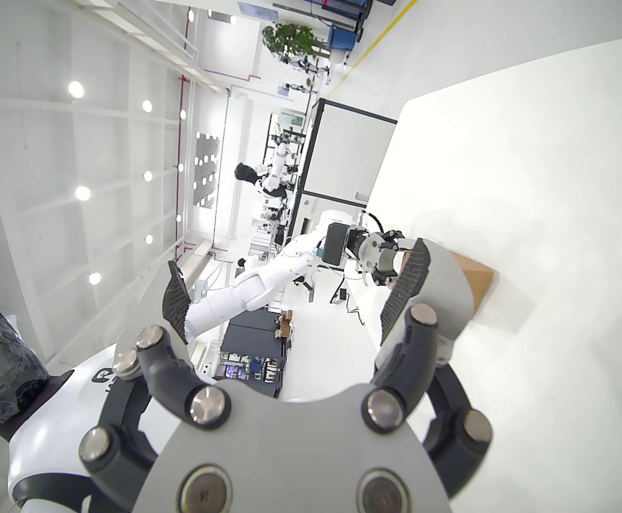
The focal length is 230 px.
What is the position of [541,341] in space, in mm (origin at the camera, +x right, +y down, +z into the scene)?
(267, 105, 229)

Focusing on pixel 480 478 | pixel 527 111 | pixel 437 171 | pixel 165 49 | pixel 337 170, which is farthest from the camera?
pixel 165 49

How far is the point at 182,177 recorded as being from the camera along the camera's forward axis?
5895 mm

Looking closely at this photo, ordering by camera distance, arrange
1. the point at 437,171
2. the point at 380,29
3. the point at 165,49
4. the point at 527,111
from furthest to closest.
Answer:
the point at 165,49 → the point at 380,29 → the point at 437,171 → the point at 527,111

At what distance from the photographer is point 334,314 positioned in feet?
9.63

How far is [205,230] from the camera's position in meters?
6.46

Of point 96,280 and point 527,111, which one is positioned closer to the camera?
point 527,111

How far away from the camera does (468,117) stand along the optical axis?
0.41m

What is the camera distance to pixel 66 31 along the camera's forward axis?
259.0cm

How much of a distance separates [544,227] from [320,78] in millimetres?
6502

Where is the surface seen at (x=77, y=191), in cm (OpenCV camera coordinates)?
(-320.4, -79.3, 326.9)

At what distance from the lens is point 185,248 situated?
6.62 meters

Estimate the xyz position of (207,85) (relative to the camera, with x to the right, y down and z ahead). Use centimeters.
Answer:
(-217.0, -382.6, 545.9)

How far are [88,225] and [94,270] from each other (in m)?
0.79

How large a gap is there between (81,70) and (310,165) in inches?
161.80

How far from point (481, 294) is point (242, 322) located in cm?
476.9

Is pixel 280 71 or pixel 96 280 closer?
pixel 96 280

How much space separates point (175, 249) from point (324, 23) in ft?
19.63

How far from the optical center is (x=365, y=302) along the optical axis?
65.5 cm

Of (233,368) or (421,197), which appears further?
(233,368)

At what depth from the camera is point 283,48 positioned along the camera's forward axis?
4.57 meters

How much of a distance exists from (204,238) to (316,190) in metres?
6.08

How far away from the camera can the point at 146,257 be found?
5.04 m
